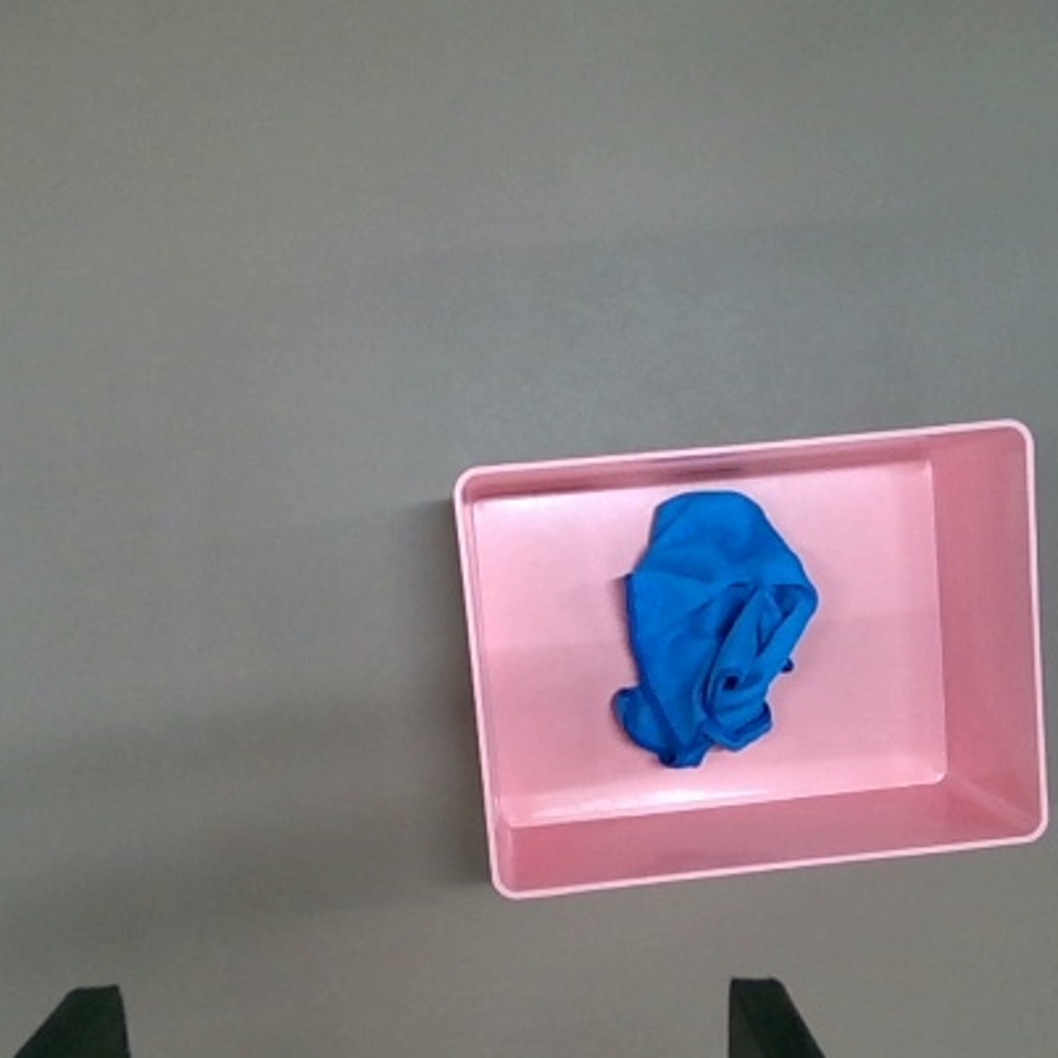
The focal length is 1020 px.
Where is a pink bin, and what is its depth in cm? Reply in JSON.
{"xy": [906, 743], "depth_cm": 67.2}
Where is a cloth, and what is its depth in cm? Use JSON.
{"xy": [719, 598], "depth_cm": 61.6}
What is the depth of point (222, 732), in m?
0.65
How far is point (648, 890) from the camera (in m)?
0.68
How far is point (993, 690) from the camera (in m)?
0.61
